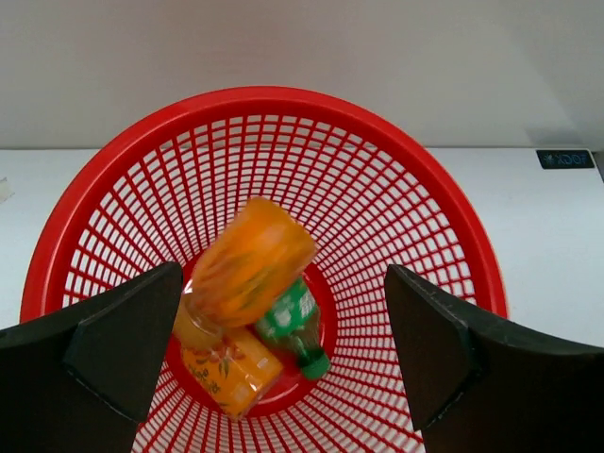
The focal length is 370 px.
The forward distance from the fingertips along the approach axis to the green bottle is 6.4 centimeters.
